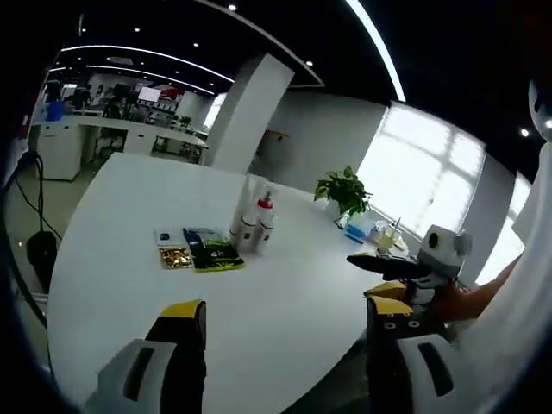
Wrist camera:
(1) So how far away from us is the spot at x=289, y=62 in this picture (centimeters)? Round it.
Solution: 226 cm
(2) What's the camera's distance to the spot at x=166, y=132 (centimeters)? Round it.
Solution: 194 cm
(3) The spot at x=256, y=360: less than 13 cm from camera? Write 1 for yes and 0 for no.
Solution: 0
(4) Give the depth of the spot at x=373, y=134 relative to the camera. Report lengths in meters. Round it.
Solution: 2.30 m
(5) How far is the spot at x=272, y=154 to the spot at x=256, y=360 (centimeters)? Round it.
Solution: 360 cm
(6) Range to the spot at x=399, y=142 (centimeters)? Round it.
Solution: 207 cm
